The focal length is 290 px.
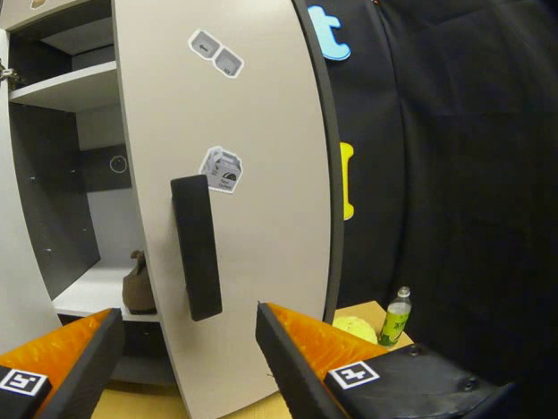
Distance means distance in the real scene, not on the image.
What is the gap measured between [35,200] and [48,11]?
0.396 metres

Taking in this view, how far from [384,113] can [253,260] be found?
100.9 cm

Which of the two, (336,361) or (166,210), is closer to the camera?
(336,361)

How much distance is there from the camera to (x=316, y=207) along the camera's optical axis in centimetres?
39.7

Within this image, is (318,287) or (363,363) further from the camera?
(318,287)

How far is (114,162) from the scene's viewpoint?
608mm

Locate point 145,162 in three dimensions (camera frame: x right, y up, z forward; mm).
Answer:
(-144, 58, 283)

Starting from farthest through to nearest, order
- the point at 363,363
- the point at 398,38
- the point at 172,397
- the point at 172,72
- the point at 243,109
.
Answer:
the point at 398,38, the point at 172,397, the point at 243,109, the point at 172,72, the point at 363,363

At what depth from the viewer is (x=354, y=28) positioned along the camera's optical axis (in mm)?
998

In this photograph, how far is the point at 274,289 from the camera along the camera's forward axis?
0.403 metres

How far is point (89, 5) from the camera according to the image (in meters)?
0.276

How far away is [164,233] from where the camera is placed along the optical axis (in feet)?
1.015

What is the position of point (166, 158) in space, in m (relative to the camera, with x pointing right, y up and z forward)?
(-0.123, 0.065, 0.294)

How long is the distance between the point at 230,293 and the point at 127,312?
8.57 inches

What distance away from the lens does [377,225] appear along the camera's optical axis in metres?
1.191

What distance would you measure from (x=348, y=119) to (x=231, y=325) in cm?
94.3

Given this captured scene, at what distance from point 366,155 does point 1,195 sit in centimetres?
115.0

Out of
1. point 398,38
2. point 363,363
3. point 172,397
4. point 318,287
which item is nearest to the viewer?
point 363,363

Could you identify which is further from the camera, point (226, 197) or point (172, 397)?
point (172, 397)

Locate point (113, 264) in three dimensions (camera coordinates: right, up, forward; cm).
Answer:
(-40.8, -17.1, 62.9)

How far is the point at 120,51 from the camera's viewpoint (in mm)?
240

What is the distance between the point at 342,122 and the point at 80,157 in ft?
2.996

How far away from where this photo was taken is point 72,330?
0.093 meters
